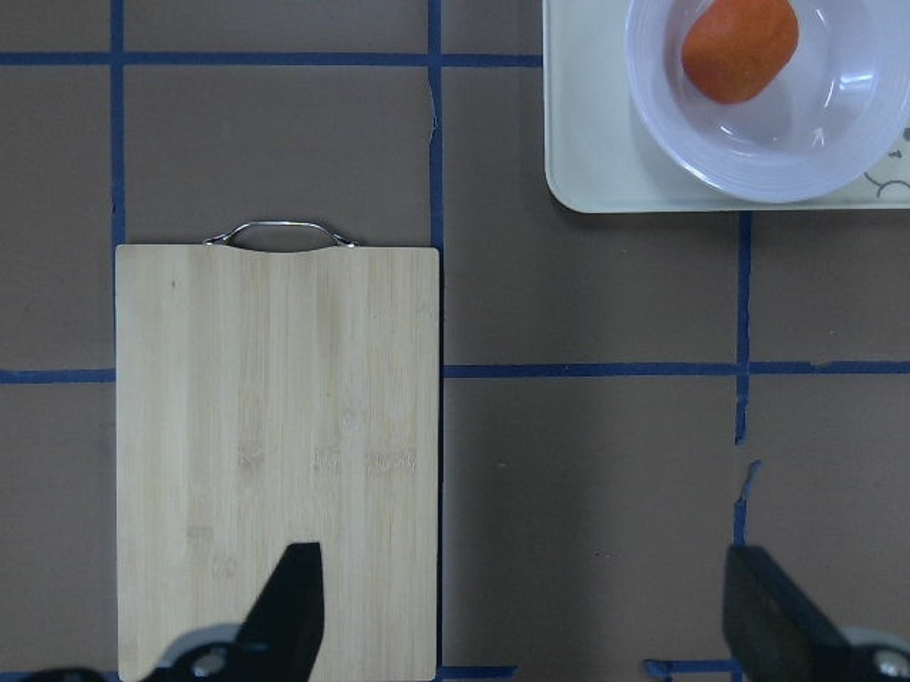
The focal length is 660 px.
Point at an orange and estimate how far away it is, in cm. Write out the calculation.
Pixel: (740, 47)
Opposite edges: (681, 52), (795, 52)
Size in the image = 795 - 681 = 114 px
Actual size ~ 7.5 cm
Distance from the camera = focal length * actual size / size in the image = 660 * 7.5 / 114 = 43.4 cm
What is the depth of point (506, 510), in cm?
51.3
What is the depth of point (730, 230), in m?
0.513
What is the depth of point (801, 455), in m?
0.516
